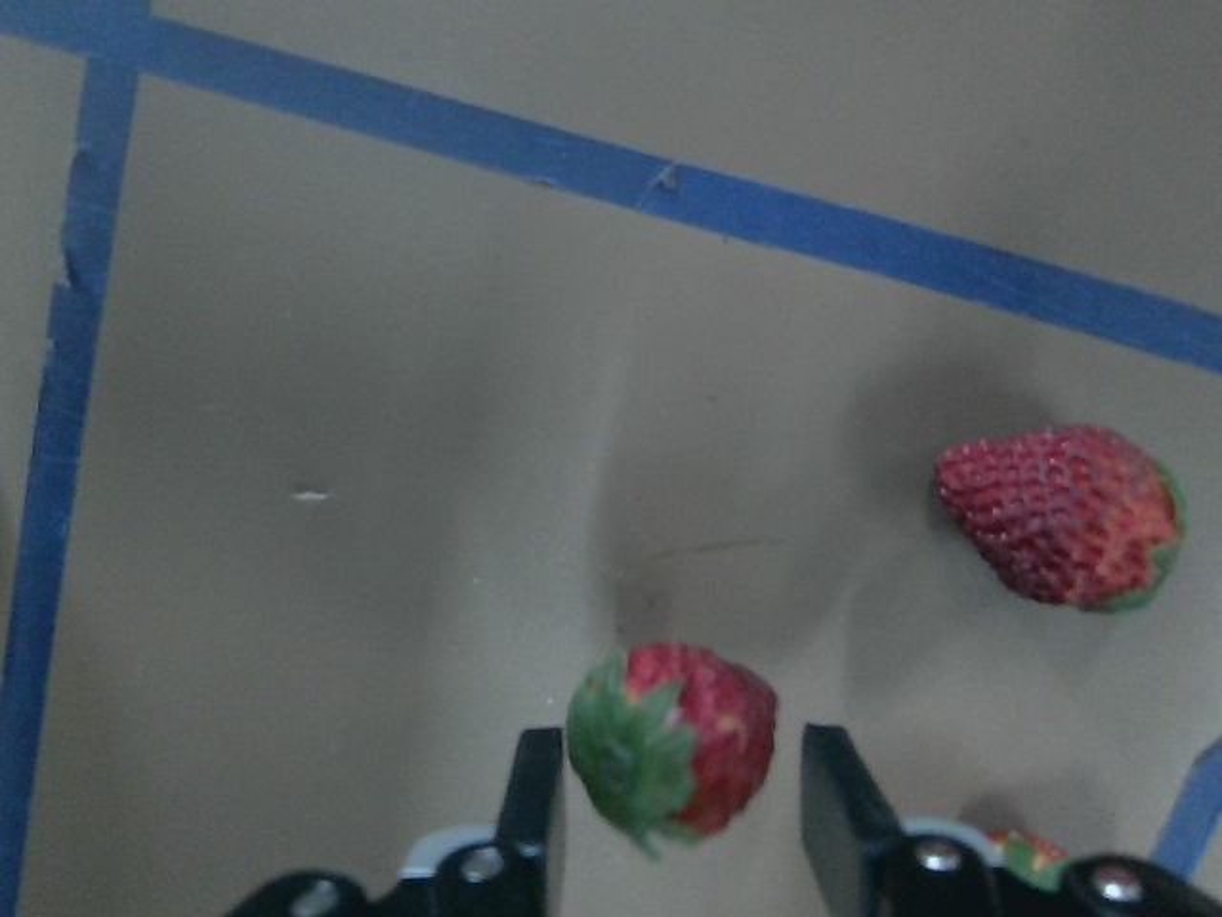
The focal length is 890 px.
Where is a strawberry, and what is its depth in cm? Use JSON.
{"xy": [1075, 516], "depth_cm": 13.8}
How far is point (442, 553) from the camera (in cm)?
17.3
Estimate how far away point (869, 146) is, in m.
0.154
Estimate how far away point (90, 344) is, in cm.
16.7
